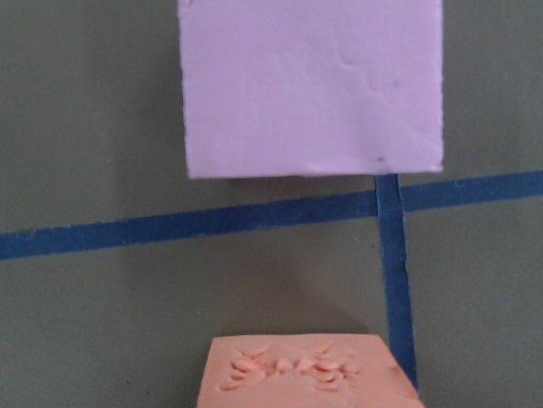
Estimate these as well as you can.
Out of point (151, 346) and point (359, 25), which one is the farther away? point (151, 346)
How far is point (218, 123) to point (197, 16) (mm)? Digits only. 25
What is the depth value of point (218, 123) (mm)? Digits only. 109
